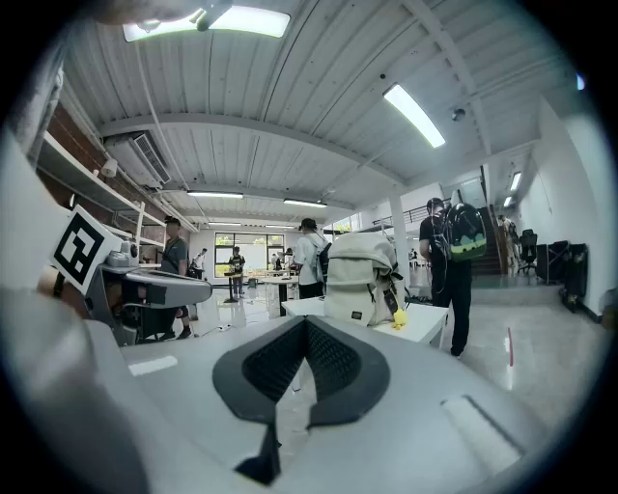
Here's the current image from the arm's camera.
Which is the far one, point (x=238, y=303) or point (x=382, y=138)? point (x=238, y=303)
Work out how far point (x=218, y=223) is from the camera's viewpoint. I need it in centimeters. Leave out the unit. 465
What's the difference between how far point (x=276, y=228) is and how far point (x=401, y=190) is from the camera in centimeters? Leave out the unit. 164
